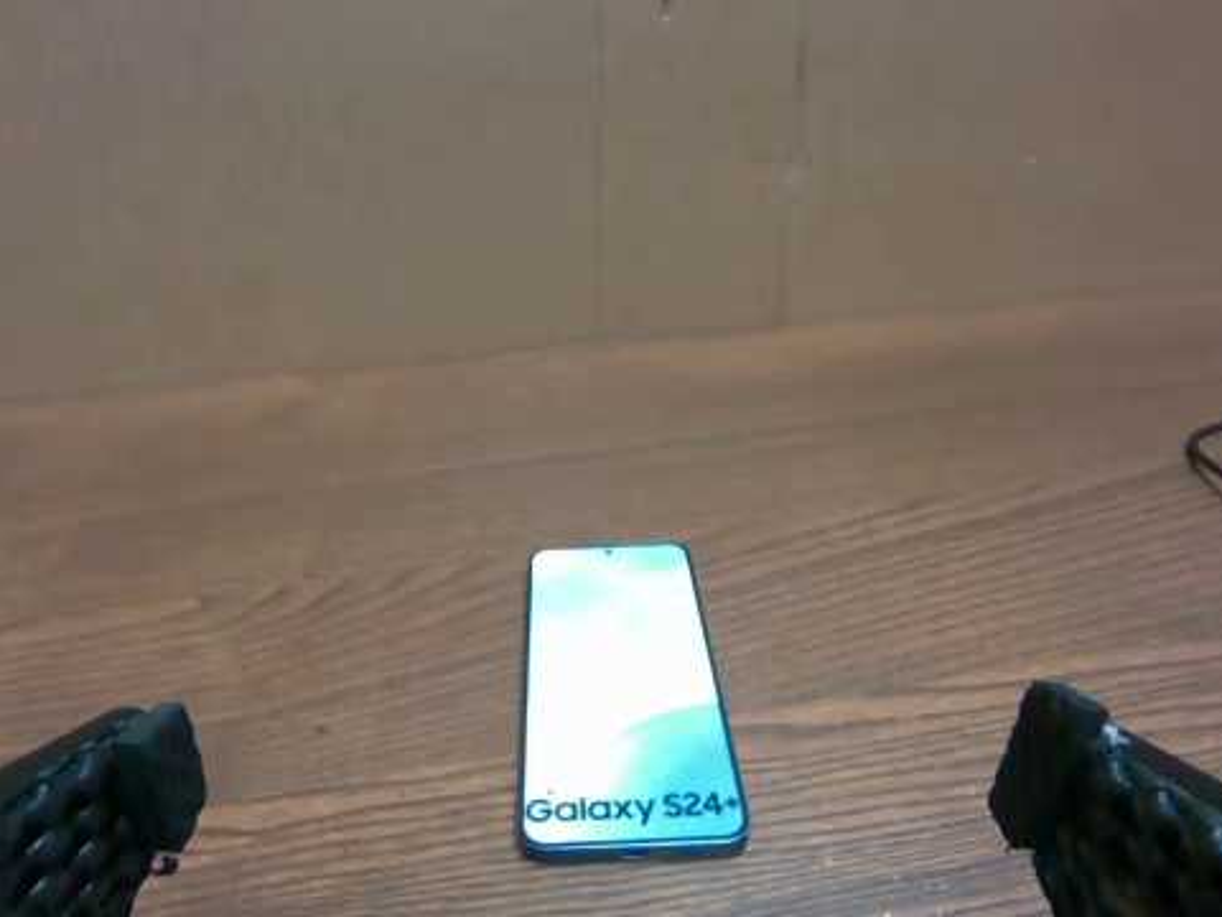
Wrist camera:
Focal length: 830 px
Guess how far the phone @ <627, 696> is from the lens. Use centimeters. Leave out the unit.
31.6
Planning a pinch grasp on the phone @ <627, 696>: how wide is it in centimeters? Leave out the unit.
7.5
